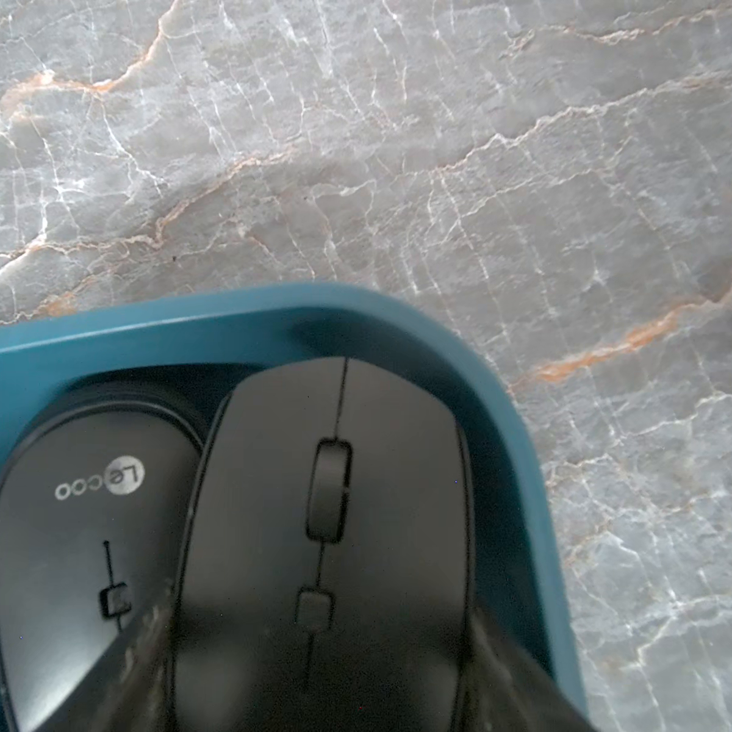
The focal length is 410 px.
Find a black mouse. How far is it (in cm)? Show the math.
Location: (326, 481)
Edges: (186, 545), (473, 545)
Size in the image = 473 - 186 = 287 px
Physical size ≈ 5.2 cm
Depth = focal length × physical size / size in the image = 410 × 5.2 / 287 = 7.4 cm
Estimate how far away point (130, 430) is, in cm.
10.6
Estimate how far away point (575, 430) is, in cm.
14.9
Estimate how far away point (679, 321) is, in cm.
15.1
